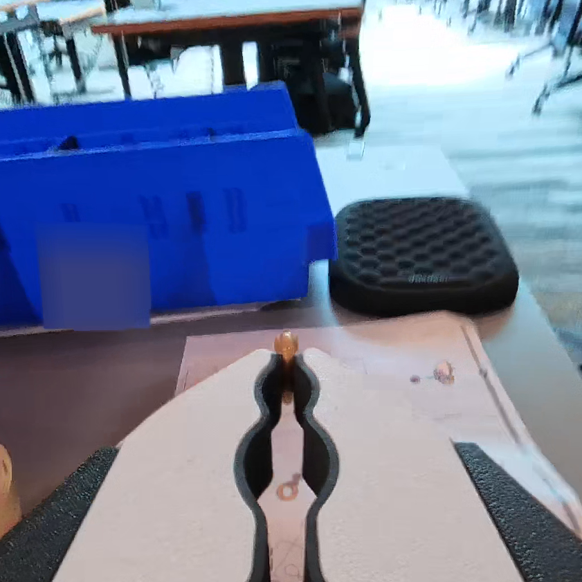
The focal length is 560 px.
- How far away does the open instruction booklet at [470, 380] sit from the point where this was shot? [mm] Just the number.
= 295
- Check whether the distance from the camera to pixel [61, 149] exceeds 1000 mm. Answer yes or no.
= no
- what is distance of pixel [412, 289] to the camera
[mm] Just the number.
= 356
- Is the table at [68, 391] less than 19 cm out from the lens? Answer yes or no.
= no
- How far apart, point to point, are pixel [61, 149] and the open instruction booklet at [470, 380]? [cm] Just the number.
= 36
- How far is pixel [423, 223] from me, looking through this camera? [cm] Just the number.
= 44
